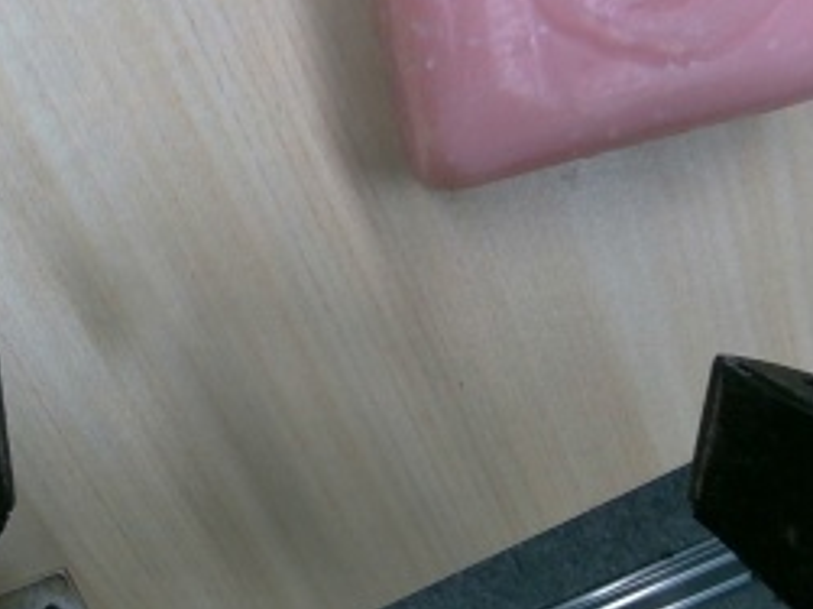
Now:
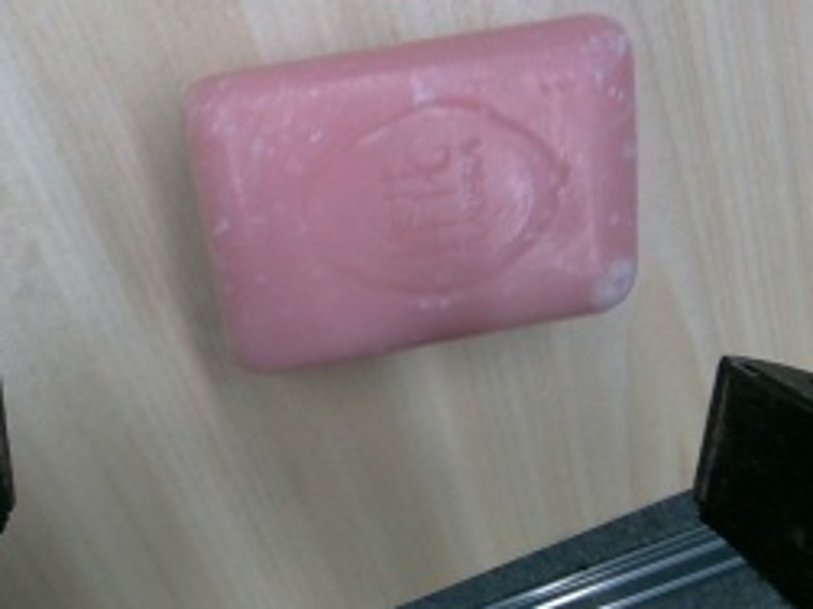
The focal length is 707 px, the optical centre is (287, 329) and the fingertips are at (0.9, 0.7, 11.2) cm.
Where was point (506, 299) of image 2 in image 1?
[772, 59]
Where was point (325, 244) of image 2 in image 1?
out of view
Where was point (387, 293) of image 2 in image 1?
[625, 57]
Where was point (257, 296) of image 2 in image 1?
[468, 68]
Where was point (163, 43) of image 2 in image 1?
out of view
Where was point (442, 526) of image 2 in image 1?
[645, 409]
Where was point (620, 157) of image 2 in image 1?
out of view
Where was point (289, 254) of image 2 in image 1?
[507, 9]
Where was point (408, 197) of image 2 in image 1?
out of view
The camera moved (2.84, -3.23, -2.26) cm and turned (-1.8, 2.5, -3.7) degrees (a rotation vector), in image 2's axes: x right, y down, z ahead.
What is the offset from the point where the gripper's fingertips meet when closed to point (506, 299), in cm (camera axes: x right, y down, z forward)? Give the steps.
Same point in image 1: (772, 59)
Lens distortion: small
Without the rotation = (772, 59) rotated by (1.8, -2.5, 3.7) degrees = (750, 72)
Parallax in x = 750 − 506 = 244 px
Pixels from centre = 750 − 287 = 463 px
Depth = (focal length × move right − pixels from centre × move ahead) / parallax = (707 × 2.84 − 463 × (-2.26)) / 244 = (2007.88 − (-1046.38)) / 244 = 3054.26 / 244 = 12.5 cm
Right of the camera = (x − centre x) × depth / focal length = (506 − 287) × 12.5 / 707 = 3.9 cm
Down from the camera = (y − centre y) × depth / focal length = (299 − 329) × 12.5 / 707 = -0.5 cm
Offset = (right, down, depth) − fingertips = (3.9, -0.5, 12.5) − (0.9, 0.7, 11.2) = (3.0, -1.2, 1.3) cm
Would closing now pinch that exact spot? no
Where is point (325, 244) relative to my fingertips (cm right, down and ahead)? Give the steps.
Same point in image 1: out of view, so can't triangulate
Depth ≈ 11.8 cm
Right of the camera = (x − centre x) × depth / focal length = (325 − 287) × 11.8 / 707 = 0.6 cm
Down from the camera = (y − centre y) × depth / focal length = (244 − 329) × 11.8 / 707 = -1.4 cm
Offset = (right, down, depth) − fingertips = (0.6, -1.4, 11.8) − (0.9, 0.7, 11.2) = (-0.3, -2.1, 0.6) cm
Would closing now pinch that exact spot? no
